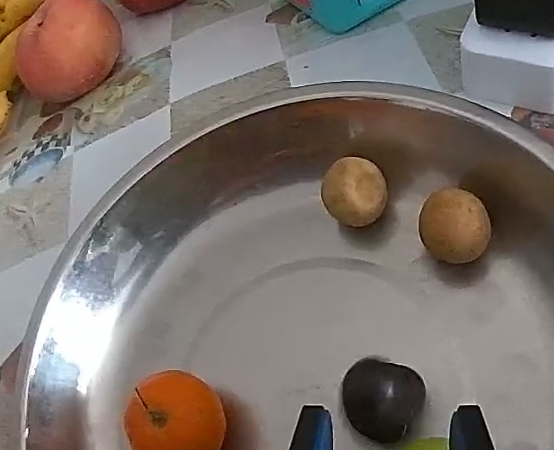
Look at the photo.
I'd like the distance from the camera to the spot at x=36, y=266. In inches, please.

10.5

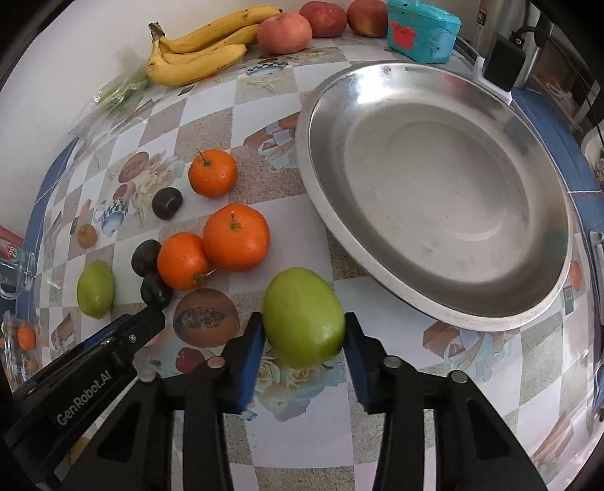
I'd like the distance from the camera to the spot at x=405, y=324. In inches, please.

4.8

